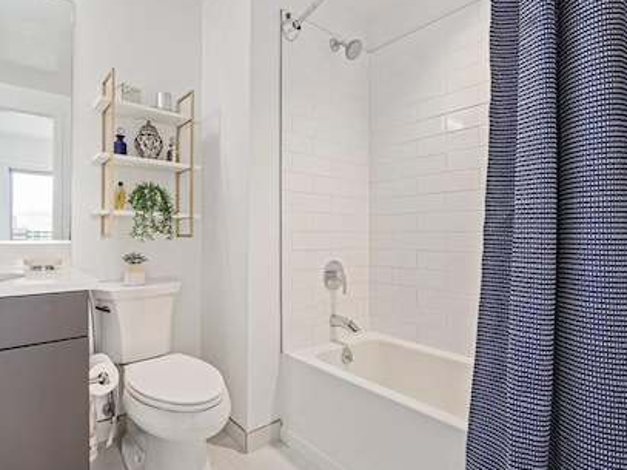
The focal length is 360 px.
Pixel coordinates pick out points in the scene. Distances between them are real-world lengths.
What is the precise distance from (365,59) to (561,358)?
2.19 meters

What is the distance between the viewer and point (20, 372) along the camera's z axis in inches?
39.3

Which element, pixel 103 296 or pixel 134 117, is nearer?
pixel 103 296

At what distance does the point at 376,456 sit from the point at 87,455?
3.63ft

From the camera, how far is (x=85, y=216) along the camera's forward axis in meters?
1.66

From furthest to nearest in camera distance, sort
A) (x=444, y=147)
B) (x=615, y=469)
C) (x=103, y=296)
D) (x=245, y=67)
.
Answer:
(x=444, y=147) → (x=245, y=67) → (x=103, y=296) → (x=615, y=469)

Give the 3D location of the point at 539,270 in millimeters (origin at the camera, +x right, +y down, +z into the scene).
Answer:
(438, 69, 841)

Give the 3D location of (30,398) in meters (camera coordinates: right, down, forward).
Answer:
(-0.92, 0.53, 1.02)

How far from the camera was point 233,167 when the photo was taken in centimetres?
192

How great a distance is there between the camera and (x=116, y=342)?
1554mm

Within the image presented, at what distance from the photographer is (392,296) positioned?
2400mm

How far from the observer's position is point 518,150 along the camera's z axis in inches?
35.2

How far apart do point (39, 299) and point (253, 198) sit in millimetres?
1075

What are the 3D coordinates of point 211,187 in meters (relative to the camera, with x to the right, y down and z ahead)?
(-0.63, -0.29, 2.08)

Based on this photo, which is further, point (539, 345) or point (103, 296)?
point (103, 296)

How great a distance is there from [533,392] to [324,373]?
107 centimetres

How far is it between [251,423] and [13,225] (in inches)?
59.7

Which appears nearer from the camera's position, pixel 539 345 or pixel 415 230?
pixel 539 345

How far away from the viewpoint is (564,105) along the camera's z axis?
858 mm

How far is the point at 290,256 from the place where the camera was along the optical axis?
6.59ft

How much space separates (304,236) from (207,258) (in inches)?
23.7

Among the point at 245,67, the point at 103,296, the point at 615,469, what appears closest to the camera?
the point at 615,469

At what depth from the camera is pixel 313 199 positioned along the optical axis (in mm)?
2143
